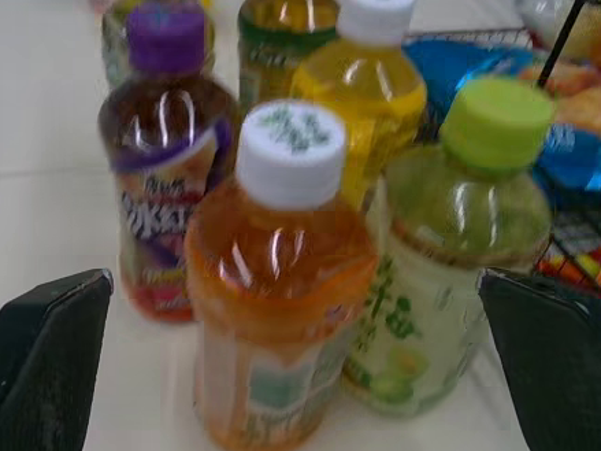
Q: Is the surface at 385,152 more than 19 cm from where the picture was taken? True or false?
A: True
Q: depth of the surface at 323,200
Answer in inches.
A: About 6 in
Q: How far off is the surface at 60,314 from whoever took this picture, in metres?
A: About 0.07 m
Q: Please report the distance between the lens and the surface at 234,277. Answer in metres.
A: About 0.16 m
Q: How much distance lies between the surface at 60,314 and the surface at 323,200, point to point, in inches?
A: About 4 in
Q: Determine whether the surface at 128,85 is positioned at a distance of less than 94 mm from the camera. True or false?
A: False
